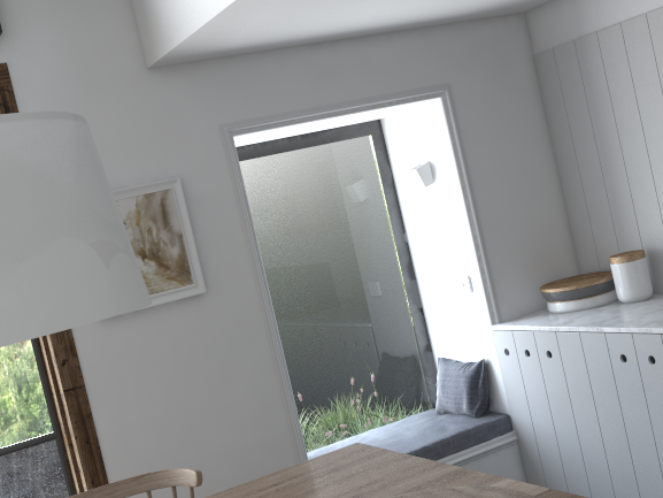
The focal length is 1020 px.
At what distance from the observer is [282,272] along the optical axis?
4.89 meters

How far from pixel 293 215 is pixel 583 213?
1.39 m

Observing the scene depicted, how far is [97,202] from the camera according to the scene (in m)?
1.40

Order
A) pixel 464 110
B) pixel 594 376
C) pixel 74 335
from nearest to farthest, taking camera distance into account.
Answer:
pixel 74 335 → pixel 594 376 → pixel 464 110

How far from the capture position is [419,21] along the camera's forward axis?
4.40 m

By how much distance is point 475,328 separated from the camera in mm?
4824

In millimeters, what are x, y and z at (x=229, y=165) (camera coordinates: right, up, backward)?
(-419, 343, -4156)

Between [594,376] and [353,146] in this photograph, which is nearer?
[594,376]

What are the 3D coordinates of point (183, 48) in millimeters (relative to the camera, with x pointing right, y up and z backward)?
(-552, 741, -3771)

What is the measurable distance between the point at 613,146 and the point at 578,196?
357 mm

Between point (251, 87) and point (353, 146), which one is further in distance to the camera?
point (353, 146)

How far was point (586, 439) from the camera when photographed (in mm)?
4251

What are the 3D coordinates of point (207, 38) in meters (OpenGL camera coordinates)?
(-0.45, 0.76, -3.67)

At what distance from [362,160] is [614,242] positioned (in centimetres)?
130

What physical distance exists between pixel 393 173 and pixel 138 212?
1.62 meters

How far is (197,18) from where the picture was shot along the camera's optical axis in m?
3.46

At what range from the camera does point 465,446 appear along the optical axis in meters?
4.60

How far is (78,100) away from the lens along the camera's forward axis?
3903mm

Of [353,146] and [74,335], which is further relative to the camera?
[353,146]

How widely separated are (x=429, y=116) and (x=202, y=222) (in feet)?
4.24

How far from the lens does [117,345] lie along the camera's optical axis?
3.92m

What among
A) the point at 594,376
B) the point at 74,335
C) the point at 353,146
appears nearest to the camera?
the point at 74,335

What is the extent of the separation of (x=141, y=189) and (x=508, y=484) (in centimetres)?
214
